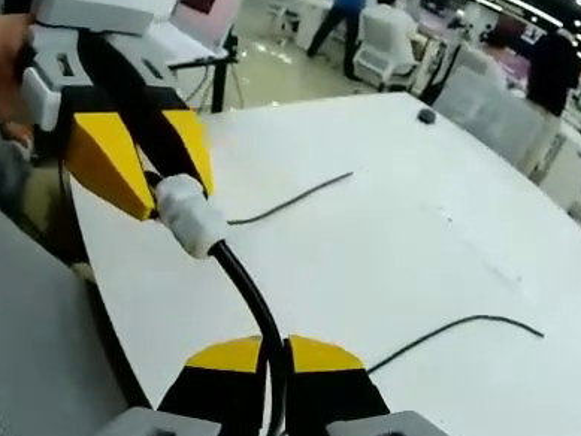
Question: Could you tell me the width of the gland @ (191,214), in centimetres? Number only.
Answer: 1.8

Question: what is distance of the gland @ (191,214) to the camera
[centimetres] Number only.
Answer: 11.0

